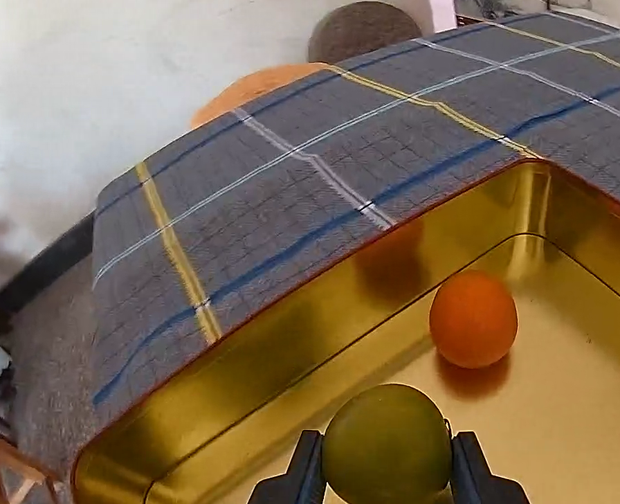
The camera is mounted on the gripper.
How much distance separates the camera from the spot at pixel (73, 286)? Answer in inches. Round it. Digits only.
63
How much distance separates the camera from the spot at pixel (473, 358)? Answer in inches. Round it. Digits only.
6
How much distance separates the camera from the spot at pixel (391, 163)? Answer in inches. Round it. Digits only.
11
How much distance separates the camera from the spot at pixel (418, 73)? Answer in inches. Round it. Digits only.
15
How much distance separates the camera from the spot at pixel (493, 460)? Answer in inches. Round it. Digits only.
5
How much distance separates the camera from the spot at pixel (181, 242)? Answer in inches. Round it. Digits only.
11
